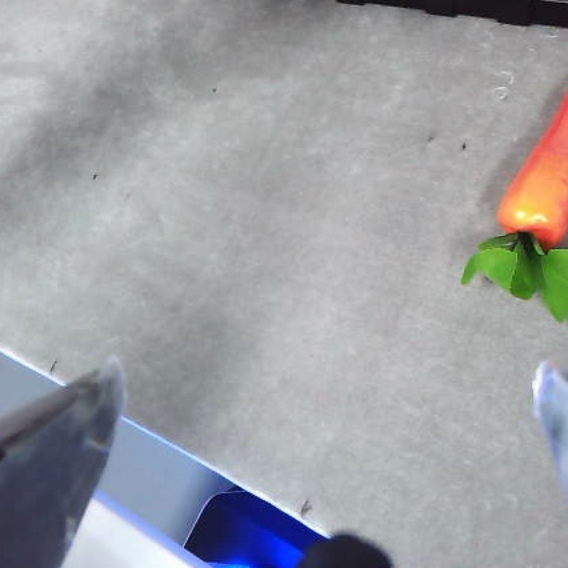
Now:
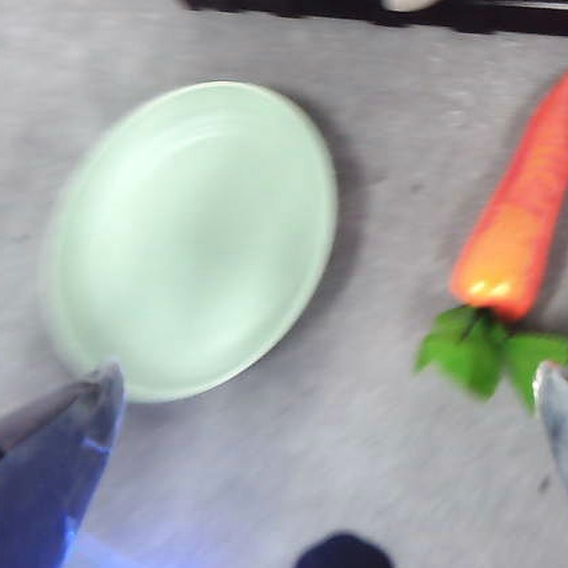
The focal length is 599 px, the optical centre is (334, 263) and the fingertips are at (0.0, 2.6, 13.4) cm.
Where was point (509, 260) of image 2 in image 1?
[549, 194]
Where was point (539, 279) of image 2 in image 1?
out of view
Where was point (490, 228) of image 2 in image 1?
[533, 168]
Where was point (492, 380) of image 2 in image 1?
[529, 290]
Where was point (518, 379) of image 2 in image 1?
[549, 294]
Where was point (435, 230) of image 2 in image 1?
[479, 181]
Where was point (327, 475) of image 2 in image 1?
[374, 374]
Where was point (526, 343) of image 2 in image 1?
[560, 256]
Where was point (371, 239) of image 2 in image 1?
[422, 186]
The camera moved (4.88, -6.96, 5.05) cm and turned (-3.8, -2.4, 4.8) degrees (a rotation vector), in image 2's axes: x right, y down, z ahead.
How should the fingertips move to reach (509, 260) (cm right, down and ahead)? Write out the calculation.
In image 1: (549, 194)
Lens distortion: small
With the camera's turn undone = (549, 194) rotated by (3.8, 2.4, -4.8) degrees = (572, 133)
Disparity in y = 133 - 260 = -127 px
Pixels from centre = 133 - 263 = -130 px
Depth = (focal length * move down - pixels from centre * move ahead) / disparity = (599 * (-6.96) - (-130) * 5.05) / (-127) = (-4169.04 - (-656.5)) / (-127) = -3512.54 / (-127) = 27.7 cm
Right of the camera = (x - centre x) * depth / focal length = (509 - 334) * 27.7 / 599 = 8.1 cm
Down from the camera = (y - centre y) * depth / focal length = (260 - 263) * 27.7 / 599 = -0.1 cm
Offset = (right, down, depth) - fingertips = (8.1, -0.1, 27.7) - (0.0, 2.6, 13.4) = (8.1, -2.7, 14.3) cm
Between the fingers? no
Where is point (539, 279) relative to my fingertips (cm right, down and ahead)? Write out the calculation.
In image 1: out of view, so can't triangulate
Depth ≈ 28.0 cm
Right of the camera = (x - centre x) * depth / focal length = (539 - 334) * 28.0 / 599 = 9.6 cm
Down from the camera = (y - centre y) * depth / focal length = (279 - 263) * 28.0 / 599 = 0.7 cm
Offset = (right, down, depth) - fingertips = (9.6, 0.7, 28.0) - (0.0, 2.6, 13.4) = (9.6, -1.9, 14.6) cm
Between the fingers? no
